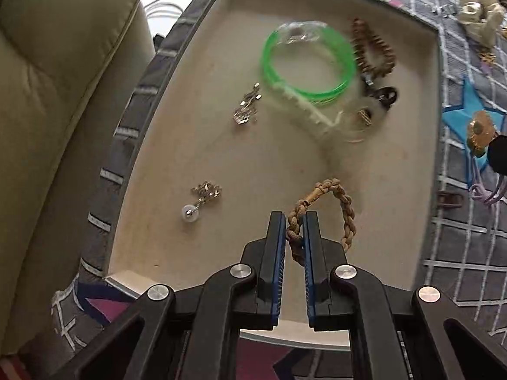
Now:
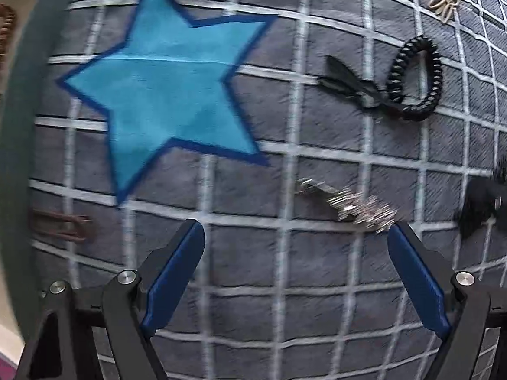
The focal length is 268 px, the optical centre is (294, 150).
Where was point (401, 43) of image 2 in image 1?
out of view
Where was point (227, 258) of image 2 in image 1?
[501, 218]
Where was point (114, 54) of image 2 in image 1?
[459, 109]
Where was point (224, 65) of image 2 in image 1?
[497, 132]
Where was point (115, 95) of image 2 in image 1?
[465, 132]
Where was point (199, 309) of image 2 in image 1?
[489, 247]
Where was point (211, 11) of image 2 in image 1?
[488, 104]
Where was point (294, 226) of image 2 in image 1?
out of view
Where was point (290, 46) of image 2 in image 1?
out of view
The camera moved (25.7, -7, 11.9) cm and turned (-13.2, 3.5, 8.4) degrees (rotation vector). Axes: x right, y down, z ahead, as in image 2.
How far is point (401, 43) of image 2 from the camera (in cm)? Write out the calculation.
Match in image 1: out of view, so can't triangulate
Depth ≈ 16.1 cm
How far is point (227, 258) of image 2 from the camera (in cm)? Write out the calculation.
Match in image 1: (501, 218)
Lens distortion: too large to triangulate
Depth ≈ 13.0 cm
